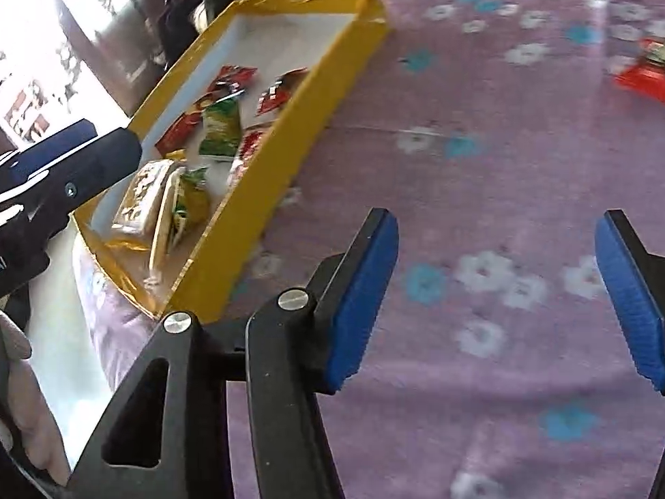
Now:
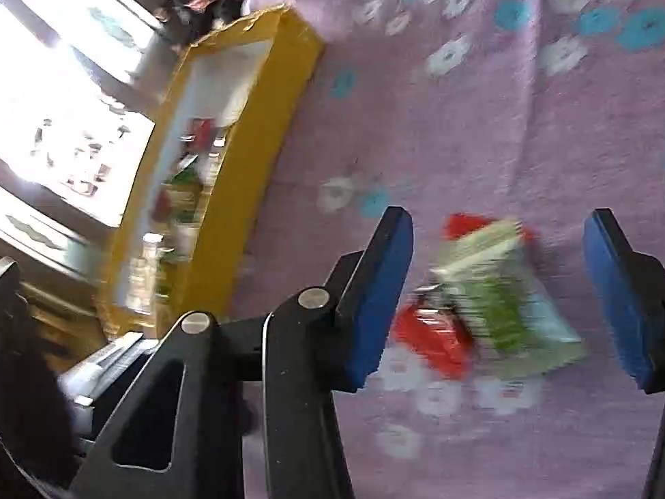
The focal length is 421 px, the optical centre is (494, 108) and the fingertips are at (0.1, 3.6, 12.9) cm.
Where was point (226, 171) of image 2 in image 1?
[295, 110]
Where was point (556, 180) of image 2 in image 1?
[616, 140]
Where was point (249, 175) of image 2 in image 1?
[314, 119]
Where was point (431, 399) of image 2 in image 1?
[516, 293]
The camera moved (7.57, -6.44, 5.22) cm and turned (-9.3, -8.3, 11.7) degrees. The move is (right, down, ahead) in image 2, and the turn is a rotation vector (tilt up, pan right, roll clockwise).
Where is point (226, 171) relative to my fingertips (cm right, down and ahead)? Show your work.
Same point in image 1: (295, 110)
Lens distortion: too large to triangulate
Depth ≈ 22.6 cm
Right of the camera ≈ -17.0 cm
Down from the camera ≈ 4.0 cm
Offset = (right, down, depth) − fingertips = (-17.0, 4.0, 22.6) − (0.1, 3.6, 12.9) = (-17.1, 0.4, 9.7) cm
If I closed now, would that point be between the fingertips? no
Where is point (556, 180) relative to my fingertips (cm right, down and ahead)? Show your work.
Same point in image 1: (616, 140)
Lens distortion: small
Without the rotation = (616, 140) rotated by (9.3, 8.3, -11.7) degrees = (683, 38)
Disparity in y = 38 − 180 = -142 px
Pixels from centre = 38 − 108 = -70 px
Depth = (focal length × move down − pixels from centre × move ahead) ÷ disparity = (421 × (-6.44) − (-70) × 5.22) ÷ (-142) = (-2711.24 − (-365.4)) ÷ (-142) = -2345.84 ÷ (-142) = 16.5 cm
Right of the camera = (x − centre x) × depth ÷ focal length = (556 − 494) × 16.5 ÷ 421 = 2.4 cm
Down from the camera = (y − centre y) × depth ÷ focal length = (180 − 108) × 16.5 ÷ 421 = 2.8 cm
Offset = (right, down, depth) − fingertips = (2.4, 2.8, 16.5) − (0.1, 3.6, 12.9) = (2.3, -0.8, 3.6) cm
If I closed now, would that point be between the fingertips? no
